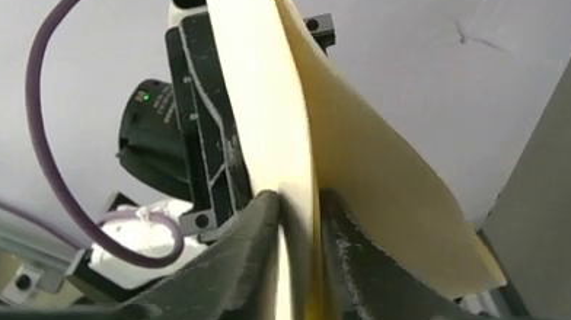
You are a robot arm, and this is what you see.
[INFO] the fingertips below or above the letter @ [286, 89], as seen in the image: below
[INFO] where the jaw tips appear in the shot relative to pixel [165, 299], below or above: above
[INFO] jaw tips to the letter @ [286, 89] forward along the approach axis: 15 millimetres
